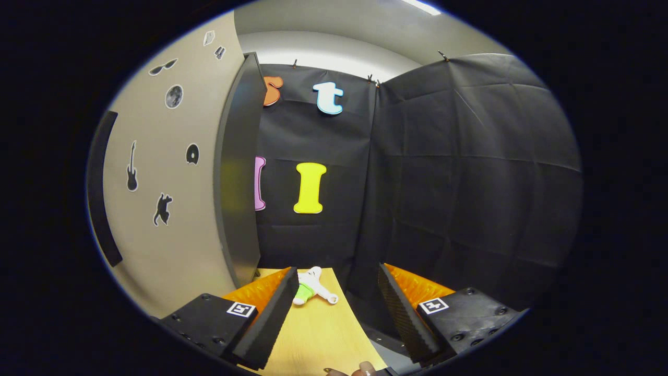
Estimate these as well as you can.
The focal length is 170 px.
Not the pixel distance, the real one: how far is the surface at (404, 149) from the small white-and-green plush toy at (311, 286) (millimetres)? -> ~829 mm
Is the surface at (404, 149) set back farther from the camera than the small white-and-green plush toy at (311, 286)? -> yes
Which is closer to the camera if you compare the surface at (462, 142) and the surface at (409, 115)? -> the surface at (462, 142)
